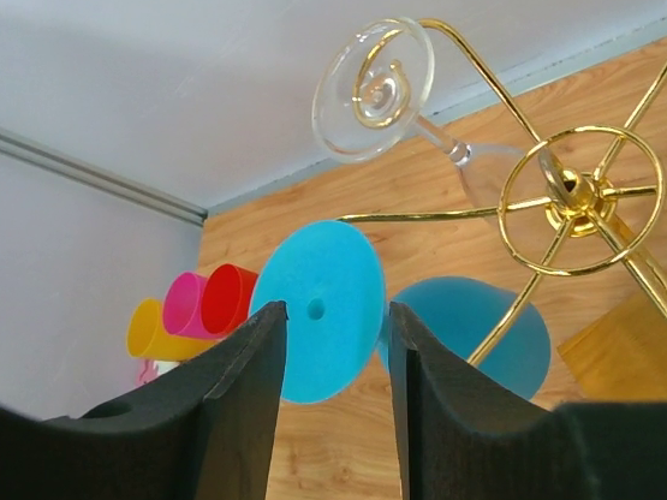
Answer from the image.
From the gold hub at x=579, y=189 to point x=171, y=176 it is 34 inches.
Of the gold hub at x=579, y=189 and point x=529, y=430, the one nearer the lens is point x=529, y=430.
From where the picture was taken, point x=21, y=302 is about 32 inches away.
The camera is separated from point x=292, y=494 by 26 inches.
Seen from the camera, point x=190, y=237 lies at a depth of 42 inches.
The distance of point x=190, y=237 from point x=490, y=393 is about 41 inches.
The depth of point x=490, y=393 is 3 inches.
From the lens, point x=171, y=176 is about 37 inches away.
